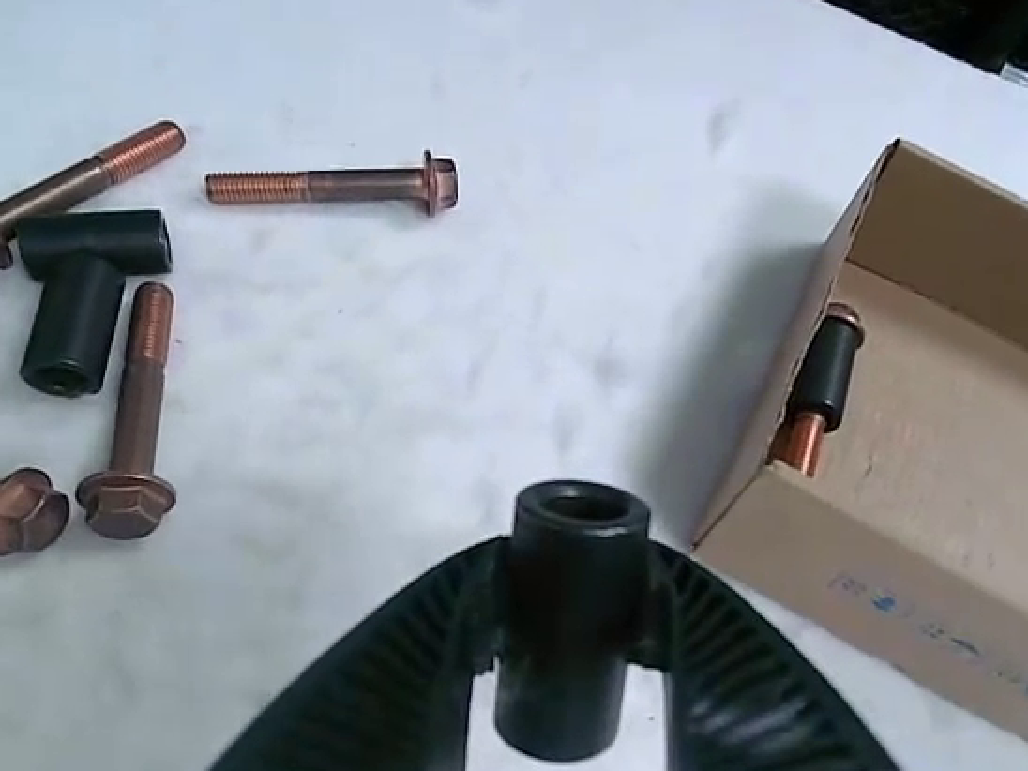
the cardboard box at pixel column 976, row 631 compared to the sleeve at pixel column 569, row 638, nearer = sleeve
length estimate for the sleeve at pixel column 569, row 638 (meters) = 0.041
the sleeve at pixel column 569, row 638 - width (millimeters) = 21
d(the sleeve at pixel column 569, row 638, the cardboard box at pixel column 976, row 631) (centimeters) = 11.3
